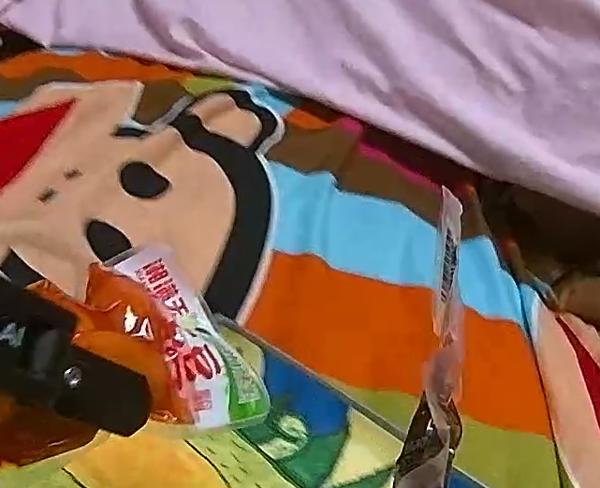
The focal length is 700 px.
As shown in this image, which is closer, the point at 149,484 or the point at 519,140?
the point at 149,484

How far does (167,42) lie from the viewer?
0.68 m

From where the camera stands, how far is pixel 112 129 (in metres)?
0.57

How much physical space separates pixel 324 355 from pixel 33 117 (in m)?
0.31

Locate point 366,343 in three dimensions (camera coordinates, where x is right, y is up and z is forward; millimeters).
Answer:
(45, -67, 472)

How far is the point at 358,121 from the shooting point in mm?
630

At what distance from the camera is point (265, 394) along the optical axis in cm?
44.2

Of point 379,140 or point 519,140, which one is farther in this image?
point 379,140

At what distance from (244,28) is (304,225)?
248 mm

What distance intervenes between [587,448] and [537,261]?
0.768ft

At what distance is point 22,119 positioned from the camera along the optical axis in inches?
21.14

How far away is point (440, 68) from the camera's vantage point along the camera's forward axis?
0.61m

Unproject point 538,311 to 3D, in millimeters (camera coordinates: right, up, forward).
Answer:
(183, -50, 519)

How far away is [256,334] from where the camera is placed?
18.08 inches

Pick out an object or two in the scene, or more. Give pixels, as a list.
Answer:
- thin dark snack packet (425, 458)

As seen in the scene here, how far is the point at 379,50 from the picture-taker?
63.0cm

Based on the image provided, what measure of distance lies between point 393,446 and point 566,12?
0.40m

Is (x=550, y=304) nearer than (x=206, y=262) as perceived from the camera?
No
